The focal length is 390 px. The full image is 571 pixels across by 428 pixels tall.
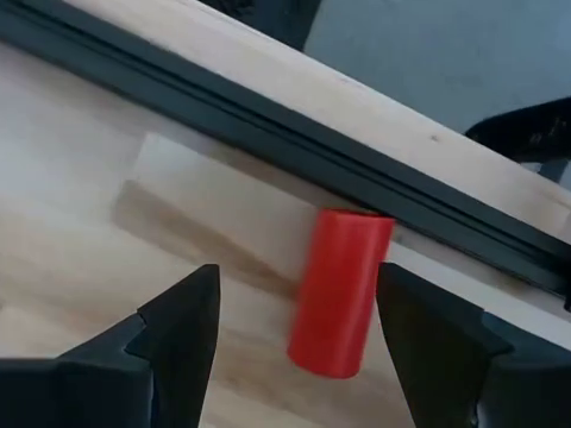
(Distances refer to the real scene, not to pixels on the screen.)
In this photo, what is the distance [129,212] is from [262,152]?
60 mm

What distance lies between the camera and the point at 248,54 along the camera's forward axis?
0.508 ft

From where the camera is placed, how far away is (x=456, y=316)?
7.4cm

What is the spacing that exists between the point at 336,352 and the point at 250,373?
0.151 ft

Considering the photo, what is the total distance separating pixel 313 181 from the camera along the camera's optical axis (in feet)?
0.521

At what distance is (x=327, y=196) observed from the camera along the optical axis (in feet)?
0.541

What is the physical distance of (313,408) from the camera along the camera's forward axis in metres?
0.173

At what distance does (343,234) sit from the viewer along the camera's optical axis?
0.142 m

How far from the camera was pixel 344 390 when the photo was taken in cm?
17.4

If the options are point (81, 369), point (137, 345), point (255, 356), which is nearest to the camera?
point (81, 369)

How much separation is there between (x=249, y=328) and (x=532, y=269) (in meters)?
0.119

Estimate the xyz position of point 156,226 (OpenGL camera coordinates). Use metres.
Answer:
(-0.053, -0.005, -0.156)

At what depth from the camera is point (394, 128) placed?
165 mm

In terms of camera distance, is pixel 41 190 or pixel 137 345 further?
pixel 41 190

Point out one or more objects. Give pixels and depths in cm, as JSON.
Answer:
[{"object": "dark rail", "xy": [267, 125], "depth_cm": 14.6}, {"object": "red block", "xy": [339, 293], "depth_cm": 14.2}]

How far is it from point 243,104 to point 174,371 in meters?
0.101

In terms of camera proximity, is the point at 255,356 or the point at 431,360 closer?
the point at 431,360

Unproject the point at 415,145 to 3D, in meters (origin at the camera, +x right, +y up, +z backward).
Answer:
(0.055, 0.029, -0.167)
